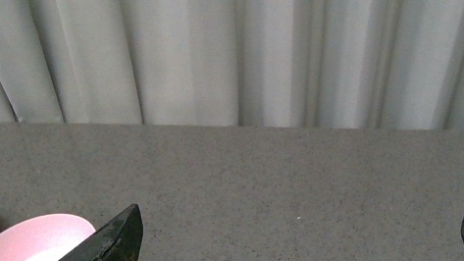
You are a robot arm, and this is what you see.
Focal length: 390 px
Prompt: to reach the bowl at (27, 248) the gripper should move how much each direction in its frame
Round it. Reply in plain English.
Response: The move is 27 centimetres to the left, 26 centimetres down and 23 centimetres forward.

